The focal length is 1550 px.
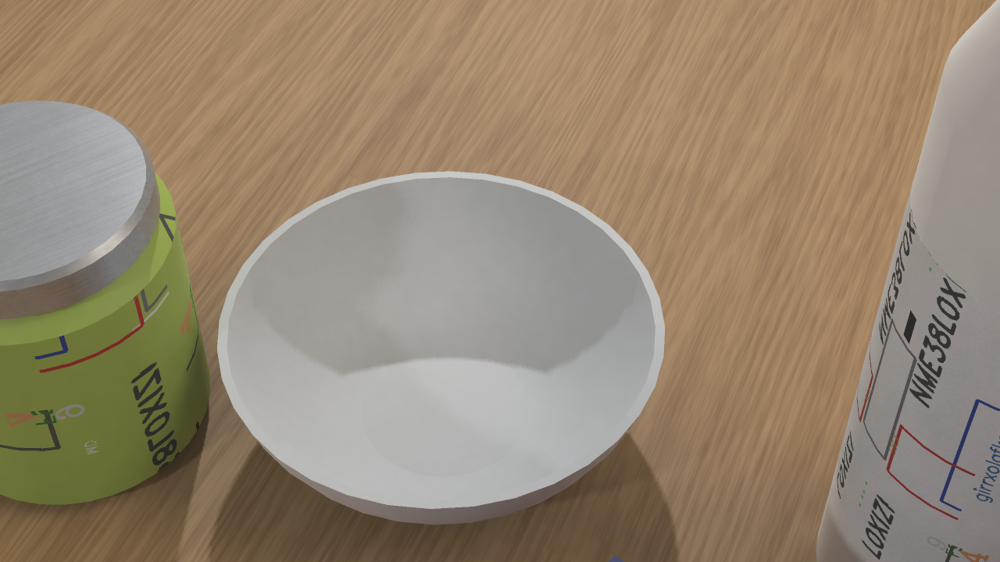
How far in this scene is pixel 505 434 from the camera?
505mm

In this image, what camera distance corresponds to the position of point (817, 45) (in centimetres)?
65.0

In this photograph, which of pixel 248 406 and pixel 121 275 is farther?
pixel 248 406

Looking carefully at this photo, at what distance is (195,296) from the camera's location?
55.2 cm

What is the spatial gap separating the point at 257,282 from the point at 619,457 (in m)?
0.131

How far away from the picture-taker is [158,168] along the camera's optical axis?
0.597 metres

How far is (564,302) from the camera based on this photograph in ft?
1.722

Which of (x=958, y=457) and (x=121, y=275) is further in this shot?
(x=121, y=275)

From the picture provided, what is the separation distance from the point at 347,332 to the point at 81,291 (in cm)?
11.8

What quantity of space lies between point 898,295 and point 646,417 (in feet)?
0.490

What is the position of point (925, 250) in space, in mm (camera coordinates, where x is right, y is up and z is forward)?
(99, 7, 360)

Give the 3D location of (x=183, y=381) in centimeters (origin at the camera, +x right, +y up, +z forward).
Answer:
(-9.9, -3.1, 48.4)

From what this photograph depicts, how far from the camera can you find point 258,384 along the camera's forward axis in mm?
489

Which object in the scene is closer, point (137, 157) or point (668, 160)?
point (137, 157)

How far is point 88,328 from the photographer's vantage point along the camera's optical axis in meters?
0.433

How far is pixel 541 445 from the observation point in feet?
1.644

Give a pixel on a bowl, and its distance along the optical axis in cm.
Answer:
[441, 345], 53.1 cm

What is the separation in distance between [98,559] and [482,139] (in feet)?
0.741
